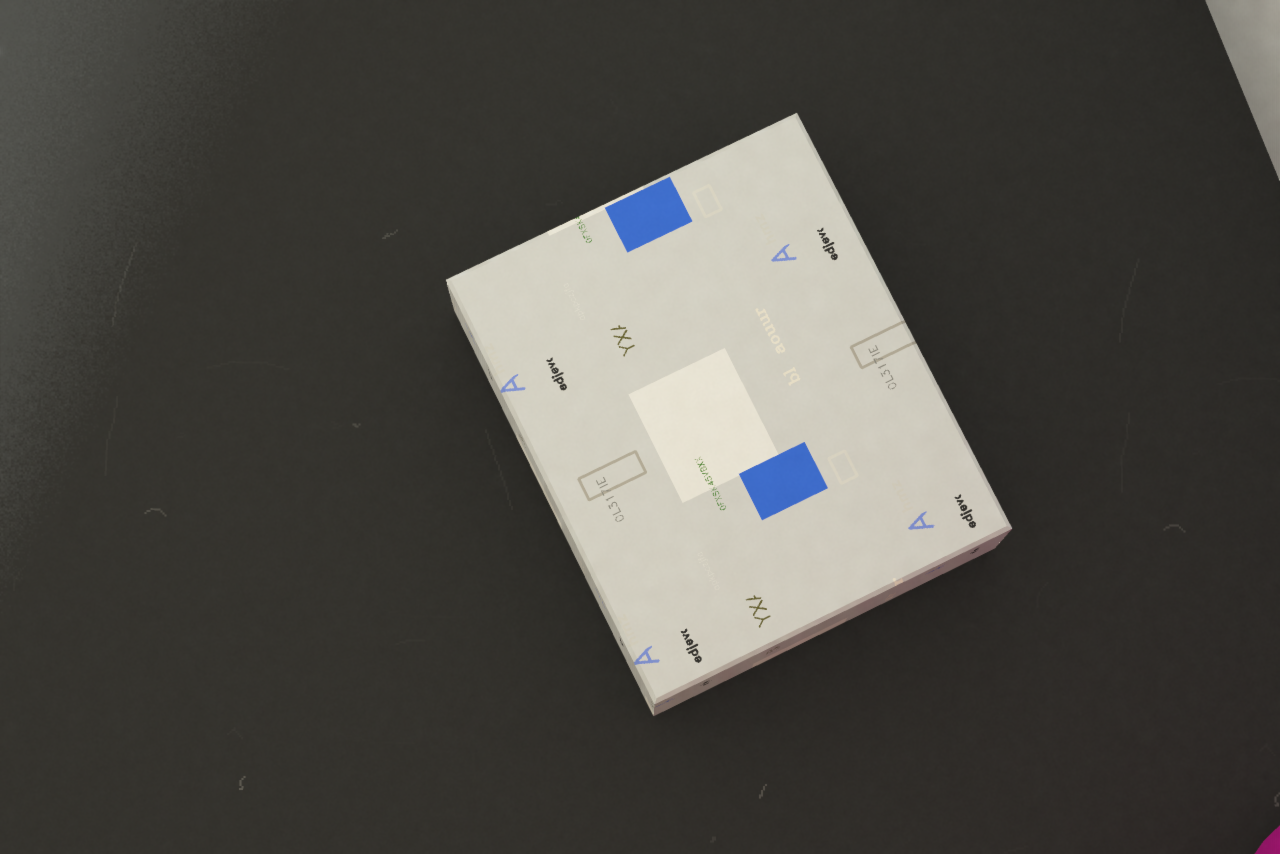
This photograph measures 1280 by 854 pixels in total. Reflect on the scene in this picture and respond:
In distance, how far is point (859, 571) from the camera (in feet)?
1.734

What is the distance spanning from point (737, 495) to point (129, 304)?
0.125 metres

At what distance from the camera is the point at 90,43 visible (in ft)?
1.884

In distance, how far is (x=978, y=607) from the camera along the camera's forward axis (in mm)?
555

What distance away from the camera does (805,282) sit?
0.538 m

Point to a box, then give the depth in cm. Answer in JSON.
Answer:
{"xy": [727, 413], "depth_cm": 53.3}

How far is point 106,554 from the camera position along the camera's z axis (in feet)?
1.827

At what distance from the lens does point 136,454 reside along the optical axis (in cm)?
56.0

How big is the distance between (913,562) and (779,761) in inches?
1.94

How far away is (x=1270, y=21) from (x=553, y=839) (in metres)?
0.200

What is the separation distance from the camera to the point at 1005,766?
1.805ft

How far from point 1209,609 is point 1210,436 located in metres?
0.033

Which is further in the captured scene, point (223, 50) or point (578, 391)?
point (223, 50)

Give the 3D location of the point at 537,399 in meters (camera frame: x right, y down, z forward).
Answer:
(-0.018, -0.005, 0.534)

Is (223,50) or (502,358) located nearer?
(502,358)

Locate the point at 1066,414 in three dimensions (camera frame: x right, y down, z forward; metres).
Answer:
(0.081, -0.002, 0.562)

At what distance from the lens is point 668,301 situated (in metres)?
0.537
